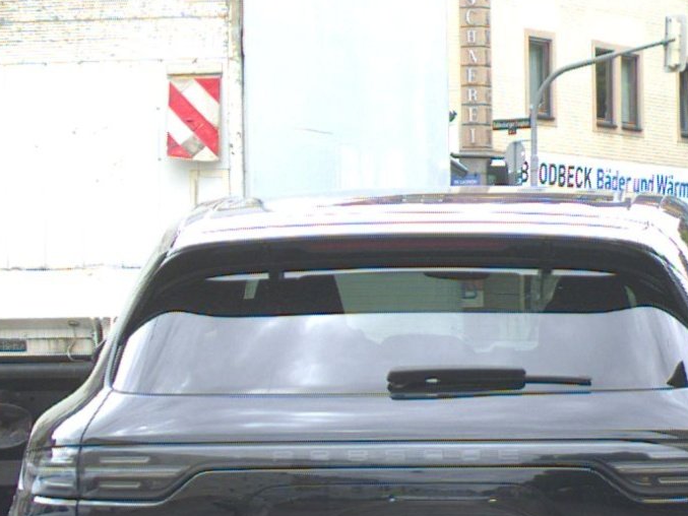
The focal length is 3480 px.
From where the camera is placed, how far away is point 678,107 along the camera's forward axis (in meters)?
73.7

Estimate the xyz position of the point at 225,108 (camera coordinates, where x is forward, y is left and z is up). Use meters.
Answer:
(16.43, 0.56, 0.70)

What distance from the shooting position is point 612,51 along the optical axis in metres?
71.3

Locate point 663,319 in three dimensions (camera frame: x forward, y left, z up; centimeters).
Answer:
(750, -69, -13)

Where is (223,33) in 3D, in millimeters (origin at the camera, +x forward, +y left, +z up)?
(16482, 571, 1055)

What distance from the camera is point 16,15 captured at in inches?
657

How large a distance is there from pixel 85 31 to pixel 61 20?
0.45ft

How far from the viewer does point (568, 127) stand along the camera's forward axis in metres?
69.6

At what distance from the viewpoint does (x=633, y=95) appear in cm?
7566

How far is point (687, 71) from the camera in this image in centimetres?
7417

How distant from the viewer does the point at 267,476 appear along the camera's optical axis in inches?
288

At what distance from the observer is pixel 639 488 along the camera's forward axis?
7.33 metres

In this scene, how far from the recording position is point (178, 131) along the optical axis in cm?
1652
